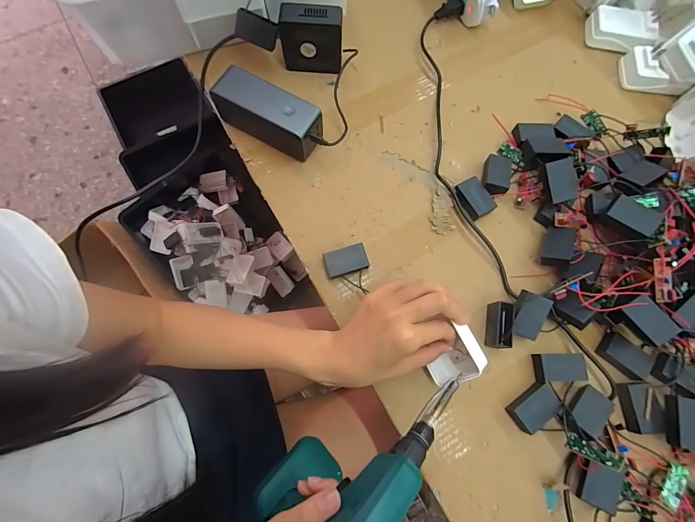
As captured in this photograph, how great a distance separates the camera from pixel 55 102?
1.237 meters

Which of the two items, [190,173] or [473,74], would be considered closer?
[473,74]

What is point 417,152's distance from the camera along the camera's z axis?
432 millimetres

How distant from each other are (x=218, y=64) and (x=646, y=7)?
1.992 feet

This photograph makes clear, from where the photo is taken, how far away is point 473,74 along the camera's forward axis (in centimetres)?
46.9

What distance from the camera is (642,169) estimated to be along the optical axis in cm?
39.5

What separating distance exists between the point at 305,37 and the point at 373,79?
105 mm

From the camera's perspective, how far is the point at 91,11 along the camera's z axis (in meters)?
0.370

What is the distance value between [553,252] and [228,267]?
31.22 inches

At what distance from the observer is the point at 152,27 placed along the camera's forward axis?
0.412 meters

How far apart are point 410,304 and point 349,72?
33.9cm

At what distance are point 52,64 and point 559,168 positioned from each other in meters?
1.807

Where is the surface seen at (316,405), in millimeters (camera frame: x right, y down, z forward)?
(-48, 225, 513)

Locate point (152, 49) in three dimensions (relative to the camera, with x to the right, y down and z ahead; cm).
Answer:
(-26.5, -28.6, 44.7)

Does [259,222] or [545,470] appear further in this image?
[259,222]

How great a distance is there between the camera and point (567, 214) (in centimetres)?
38.9

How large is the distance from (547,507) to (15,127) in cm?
181.0

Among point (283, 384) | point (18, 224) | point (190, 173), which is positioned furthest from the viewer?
point (190, 173)

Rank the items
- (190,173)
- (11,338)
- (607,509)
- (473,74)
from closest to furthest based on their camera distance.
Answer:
(11,338) → (607,509) → (473,74) → (190,173)

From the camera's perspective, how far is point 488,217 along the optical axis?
0.410 metres

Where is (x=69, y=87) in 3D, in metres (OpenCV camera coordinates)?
(-1.072, -0.668, 1.272)

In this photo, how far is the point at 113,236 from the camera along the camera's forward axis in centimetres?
91.2
